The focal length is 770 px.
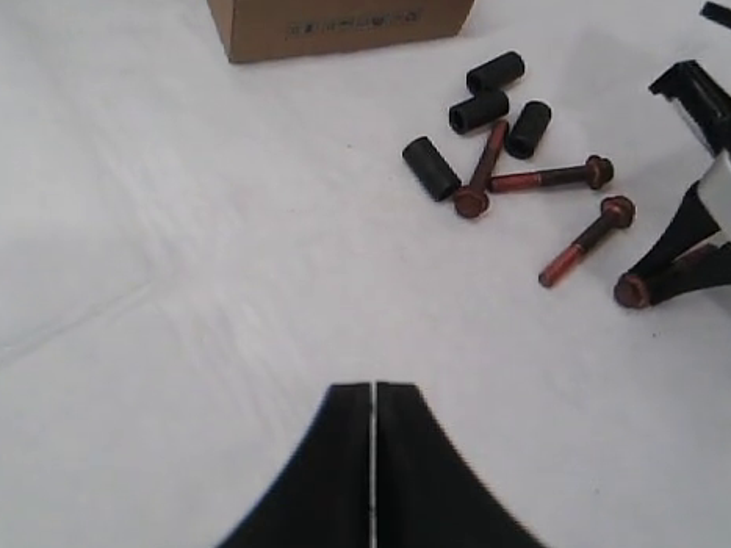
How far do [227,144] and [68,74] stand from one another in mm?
92

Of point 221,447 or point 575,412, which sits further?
point 575,412

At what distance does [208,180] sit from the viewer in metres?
0.396

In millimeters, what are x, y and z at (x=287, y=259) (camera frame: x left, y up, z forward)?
(39, 7, 386)

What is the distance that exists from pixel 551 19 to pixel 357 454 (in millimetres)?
463

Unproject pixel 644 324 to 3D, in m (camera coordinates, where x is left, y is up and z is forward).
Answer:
(-0.147, -0.027, 0.411)

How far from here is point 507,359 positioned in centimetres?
38.7

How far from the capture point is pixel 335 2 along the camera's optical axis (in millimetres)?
409

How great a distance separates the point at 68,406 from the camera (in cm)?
33.6

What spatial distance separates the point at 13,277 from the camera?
0.355 m

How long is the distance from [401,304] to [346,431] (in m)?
0.290

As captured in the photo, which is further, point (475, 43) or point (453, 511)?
point (475, 43)

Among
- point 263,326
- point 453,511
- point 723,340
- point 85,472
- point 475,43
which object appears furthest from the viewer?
point 475,43

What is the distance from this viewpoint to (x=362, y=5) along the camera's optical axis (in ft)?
1.374

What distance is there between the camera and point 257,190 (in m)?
0.399

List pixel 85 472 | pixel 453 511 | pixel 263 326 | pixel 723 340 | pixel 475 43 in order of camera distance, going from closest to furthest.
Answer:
pixel 453 511, pixel 85 472, pixel 263 326, pixel 723 340, pixel 475 43

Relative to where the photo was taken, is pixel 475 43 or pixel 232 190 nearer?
pixel 232 190

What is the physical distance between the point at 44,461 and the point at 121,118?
0.176 m

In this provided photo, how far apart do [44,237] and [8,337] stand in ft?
0.167

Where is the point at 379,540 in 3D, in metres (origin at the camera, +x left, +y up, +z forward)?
(-0.002, -0.037, 0.110)

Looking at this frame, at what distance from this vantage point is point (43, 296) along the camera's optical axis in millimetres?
353

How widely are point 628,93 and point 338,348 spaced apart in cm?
25.8

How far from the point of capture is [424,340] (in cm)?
38.2
